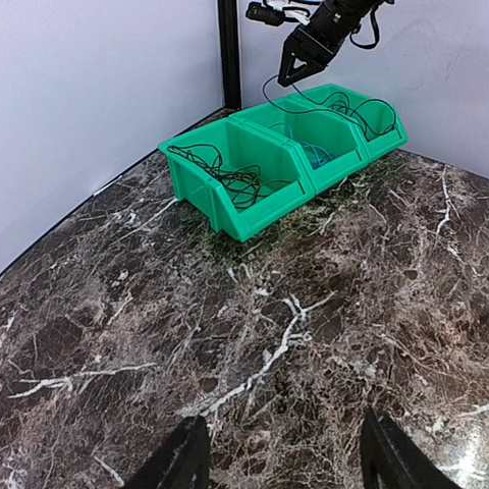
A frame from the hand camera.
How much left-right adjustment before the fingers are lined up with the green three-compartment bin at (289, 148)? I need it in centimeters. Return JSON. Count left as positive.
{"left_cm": -1.0}
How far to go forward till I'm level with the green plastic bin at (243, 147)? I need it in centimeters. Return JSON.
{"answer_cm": 43.4}
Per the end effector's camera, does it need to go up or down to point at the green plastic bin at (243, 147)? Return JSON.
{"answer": "up"}
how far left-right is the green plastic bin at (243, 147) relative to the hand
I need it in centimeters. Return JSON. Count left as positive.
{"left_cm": 5.3}
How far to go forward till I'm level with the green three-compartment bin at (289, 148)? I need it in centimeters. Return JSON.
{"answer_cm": 37.1}
